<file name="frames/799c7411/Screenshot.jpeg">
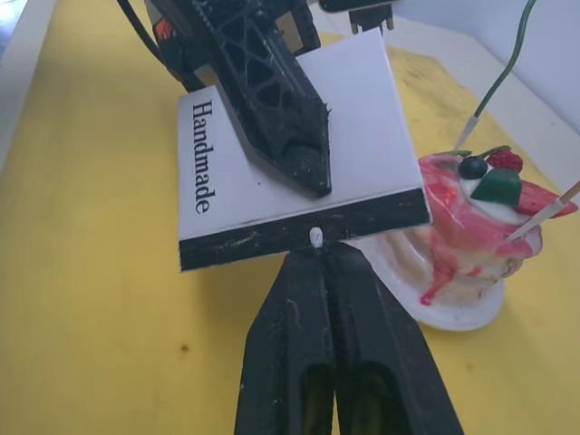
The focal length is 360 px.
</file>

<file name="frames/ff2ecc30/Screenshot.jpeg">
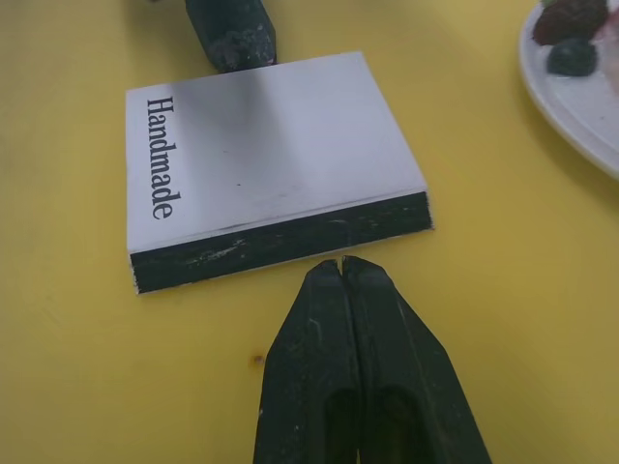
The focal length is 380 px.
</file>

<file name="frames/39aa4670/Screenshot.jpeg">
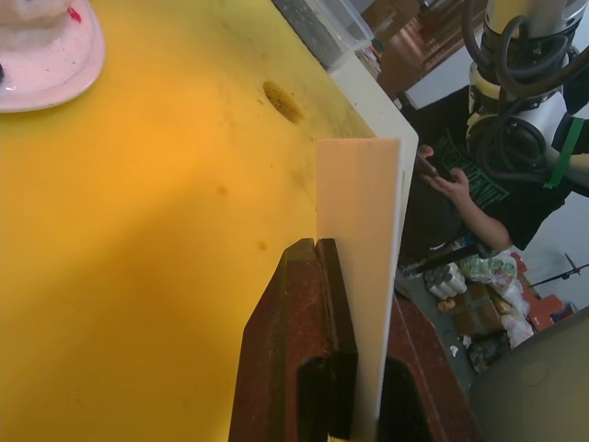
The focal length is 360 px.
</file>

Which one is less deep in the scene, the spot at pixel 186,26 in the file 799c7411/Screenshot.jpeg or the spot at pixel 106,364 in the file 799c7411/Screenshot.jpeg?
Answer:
the spot at pixel 186,26 in the file 799c7411/Screenshot.jpeg
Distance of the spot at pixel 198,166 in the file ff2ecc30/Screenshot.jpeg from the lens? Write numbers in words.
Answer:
eleven centimetres
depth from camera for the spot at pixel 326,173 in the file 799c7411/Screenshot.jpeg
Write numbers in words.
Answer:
eleven centimetres
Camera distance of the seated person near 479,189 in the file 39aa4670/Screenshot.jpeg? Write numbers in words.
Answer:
one hundred two centimetres
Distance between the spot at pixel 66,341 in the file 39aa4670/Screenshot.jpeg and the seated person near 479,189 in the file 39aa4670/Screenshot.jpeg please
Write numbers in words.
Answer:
one hundred nine centimetres
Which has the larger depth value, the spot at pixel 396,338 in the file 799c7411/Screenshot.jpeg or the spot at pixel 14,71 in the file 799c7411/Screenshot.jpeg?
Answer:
the spot at pixel 14,71 in the file 799c7411/Screenshot.jpeg
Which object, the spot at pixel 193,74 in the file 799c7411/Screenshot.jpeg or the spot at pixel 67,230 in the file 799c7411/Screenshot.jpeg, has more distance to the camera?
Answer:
the spot at pixel 67,230 in the file 799c7411/Screenshot.jpeg
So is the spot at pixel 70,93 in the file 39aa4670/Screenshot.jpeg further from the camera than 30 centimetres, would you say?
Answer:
no
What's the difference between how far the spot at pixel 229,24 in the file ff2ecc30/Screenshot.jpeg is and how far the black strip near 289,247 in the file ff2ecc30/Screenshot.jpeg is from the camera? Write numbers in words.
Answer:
three centimetres
